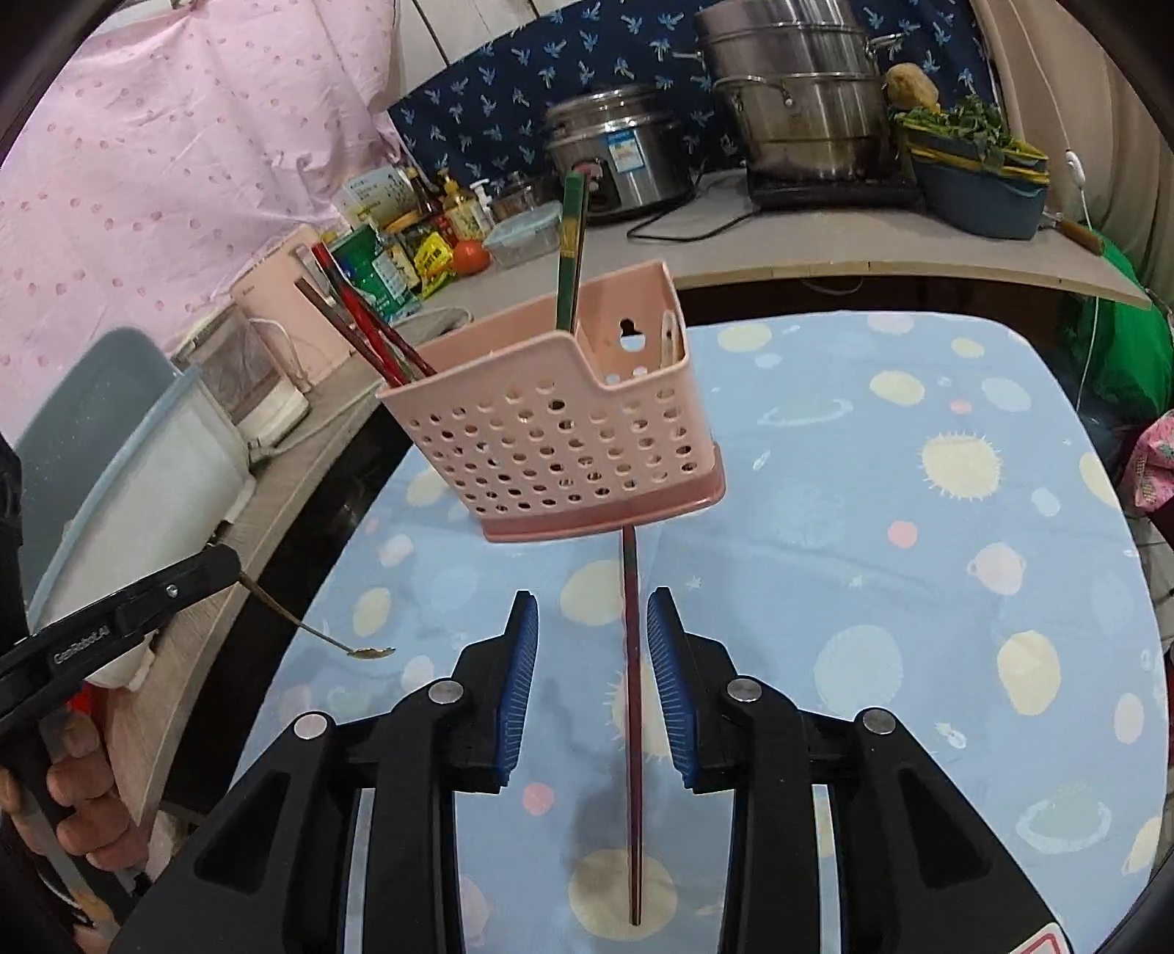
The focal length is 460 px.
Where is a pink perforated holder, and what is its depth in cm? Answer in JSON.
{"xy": [556, 435], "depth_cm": 25.5}
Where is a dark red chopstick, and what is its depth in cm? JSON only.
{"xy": [633, 677], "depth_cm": 22.9}
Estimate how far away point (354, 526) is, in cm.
60.2
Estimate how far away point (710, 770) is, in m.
0.06
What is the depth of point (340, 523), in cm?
58.8
